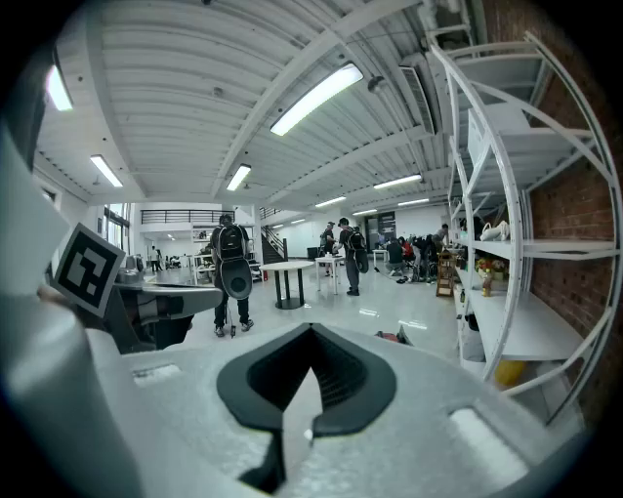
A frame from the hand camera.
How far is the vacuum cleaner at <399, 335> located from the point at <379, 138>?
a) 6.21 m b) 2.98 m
b
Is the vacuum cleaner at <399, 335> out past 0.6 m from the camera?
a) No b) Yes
b
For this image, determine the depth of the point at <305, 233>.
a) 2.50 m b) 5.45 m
b
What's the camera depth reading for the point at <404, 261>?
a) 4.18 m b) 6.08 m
a
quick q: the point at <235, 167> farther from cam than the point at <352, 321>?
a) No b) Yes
b
